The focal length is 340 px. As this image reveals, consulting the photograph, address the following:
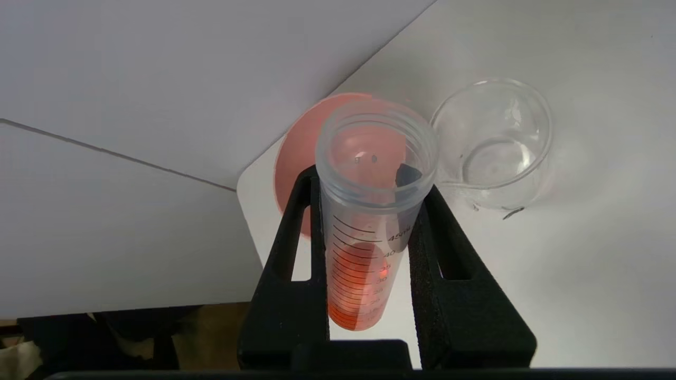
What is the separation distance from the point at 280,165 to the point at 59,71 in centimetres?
20.6

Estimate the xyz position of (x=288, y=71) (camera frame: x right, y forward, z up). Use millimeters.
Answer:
(-54, 392, 134)

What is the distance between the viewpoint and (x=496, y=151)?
0.33 m

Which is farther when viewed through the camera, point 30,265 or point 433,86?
point 30,265

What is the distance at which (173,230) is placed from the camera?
1.791ft

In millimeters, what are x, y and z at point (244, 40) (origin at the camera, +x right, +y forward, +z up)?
(-90, 336, 146)

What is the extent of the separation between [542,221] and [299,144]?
249 millimetres

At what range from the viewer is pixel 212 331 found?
149.5 centimetres

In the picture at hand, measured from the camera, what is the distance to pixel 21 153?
32.4cm

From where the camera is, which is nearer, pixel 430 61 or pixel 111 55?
pixel 111 55

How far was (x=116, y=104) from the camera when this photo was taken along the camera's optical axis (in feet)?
1.08

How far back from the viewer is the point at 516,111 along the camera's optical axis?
0.27 m

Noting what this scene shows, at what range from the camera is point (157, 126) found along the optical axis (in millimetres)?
371

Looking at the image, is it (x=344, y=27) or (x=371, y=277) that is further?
(x=344, y=27)

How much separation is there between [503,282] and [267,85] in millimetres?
319

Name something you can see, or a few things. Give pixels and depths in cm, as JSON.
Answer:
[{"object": "tube", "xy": [370, 231], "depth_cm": 10.3}]

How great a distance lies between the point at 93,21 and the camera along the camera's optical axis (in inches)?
10.45

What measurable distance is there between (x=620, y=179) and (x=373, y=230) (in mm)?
282
